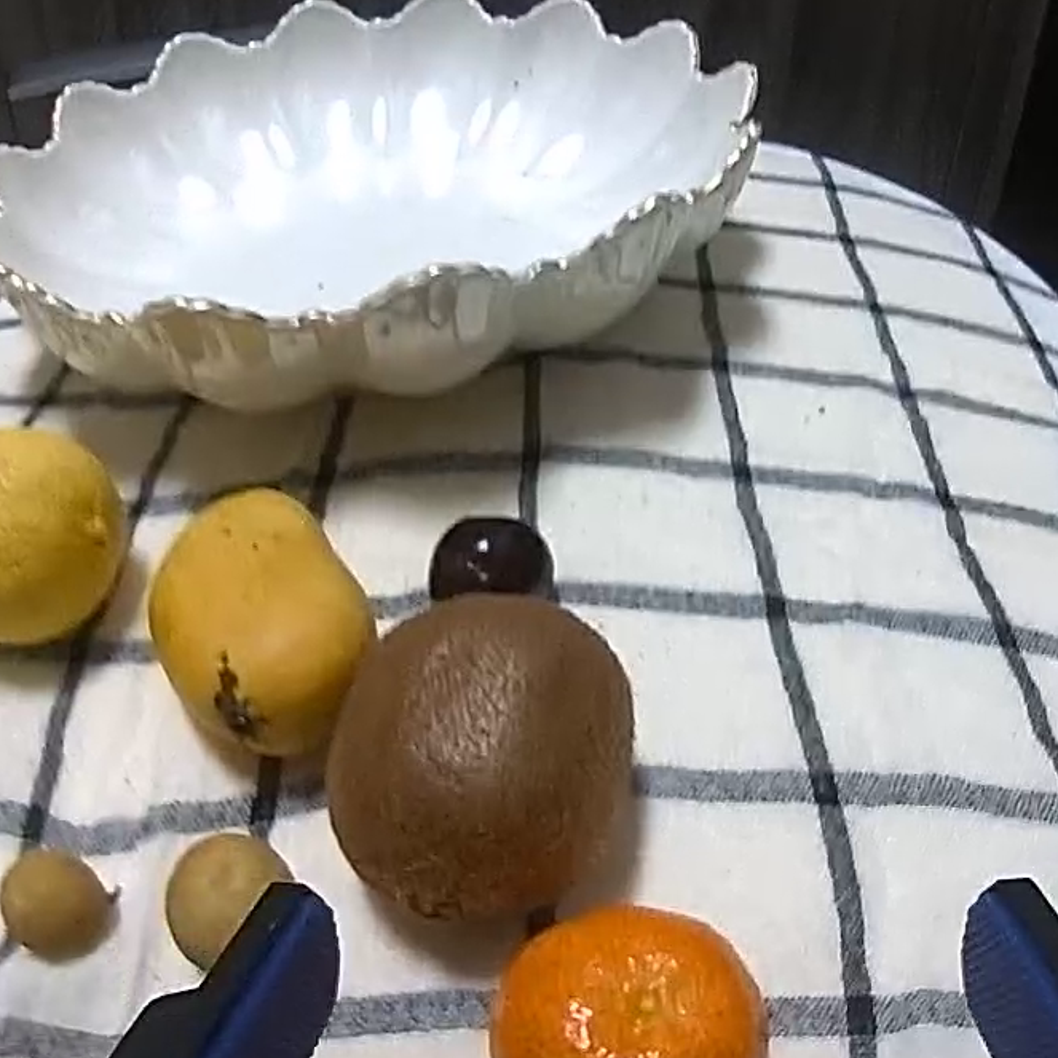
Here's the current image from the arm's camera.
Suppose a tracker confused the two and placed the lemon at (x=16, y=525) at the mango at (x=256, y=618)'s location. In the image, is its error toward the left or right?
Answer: right
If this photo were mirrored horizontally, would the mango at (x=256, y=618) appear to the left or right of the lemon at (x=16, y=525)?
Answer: left
